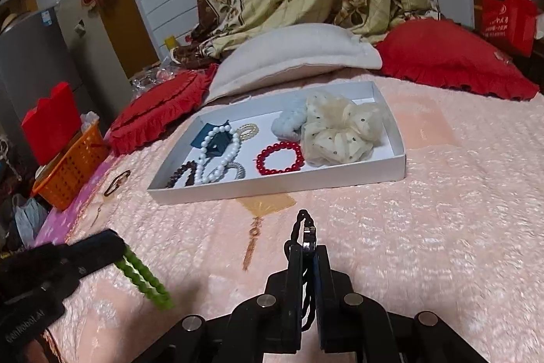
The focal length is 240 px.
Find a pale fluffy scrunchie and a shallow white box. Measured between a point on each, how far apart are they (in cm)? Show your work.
Pale fluffy scrunchie: pixel (341, 130), depth ≈ 27.3 cm
Shallow white box: pixel (387, 162), depth ≈ 22.7 cm
Gap in the image plane ≈ 5.7 cm
Depth gap = 27.3 - 22.7 = 4.6 cm
Total distance = sqrt(gap in the image plane^2 + depth gap^2) = sqrt(5.7^2 + 4.6^2) = 7.3 cm
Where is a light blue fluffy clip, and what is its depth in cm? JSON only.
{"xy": [287, 125], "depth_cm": 30.8}
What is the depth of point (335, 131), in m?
0.28
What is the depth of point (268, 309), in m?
0.07
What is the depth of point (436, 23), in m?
0.40
